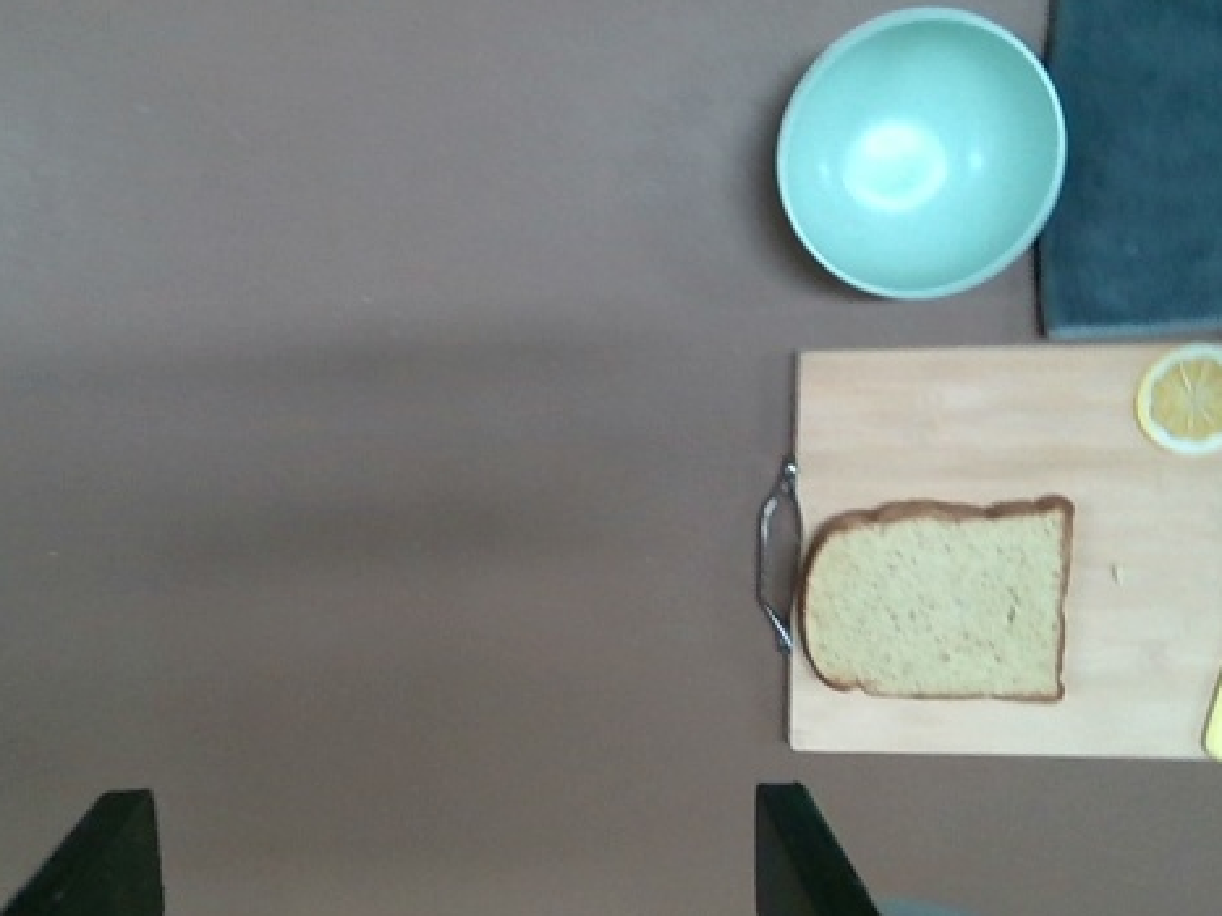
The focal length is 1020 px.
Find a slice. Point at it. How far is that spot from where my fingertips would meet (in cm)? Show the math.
Where the fingertips would meet: pixel (459, 802), depth ≈ 16.4 cm
Slice: pixel (930, 600), depth ≈ 55.2 cm
Forward = object depth - fingertip depth = 55.2 - 16.4 = 38.8 cm
Right of the fingertips ≈ 23.1 cm
Down from the fingertips ≈ 3.2 cm
Straight-line distance = √(forward² + right² + down²) = √(38.8² + 23.1² + 3.2²) = 45.3 cm
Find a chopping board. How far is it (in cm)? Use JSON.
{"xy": [977, 422], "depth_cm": 54.6}
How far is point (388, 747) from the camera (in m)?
0.632
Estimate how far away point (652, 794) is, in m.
0.621
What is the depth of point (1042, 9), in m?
0.507
